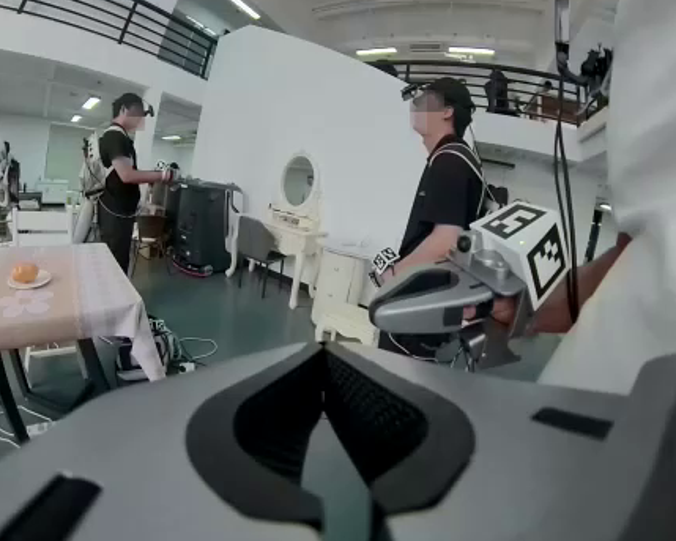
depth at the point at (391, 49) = 4.69 m
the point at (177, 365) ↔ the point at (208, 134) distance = 3.39 m
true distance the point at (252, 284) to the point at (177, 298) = 0.86 m
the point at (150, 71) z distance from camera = 2.04 m
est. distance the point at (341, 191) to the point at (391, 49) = 5.72 m
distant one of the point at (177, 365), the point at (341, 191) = The point at (341, 191)
